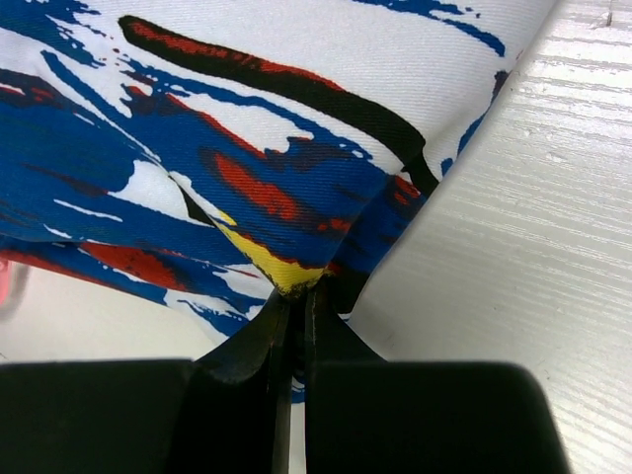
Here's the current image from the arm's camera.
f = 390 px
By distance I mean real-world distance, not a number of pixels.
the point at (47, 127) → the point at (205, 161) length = 92 mm
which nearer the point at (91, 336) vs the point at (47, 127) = the point at (47, 127)
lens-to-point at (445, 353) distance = 153 mm
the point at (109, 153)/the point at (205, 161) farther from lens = the point at (109, 153)
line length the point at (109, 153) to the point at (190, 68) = 54 mm
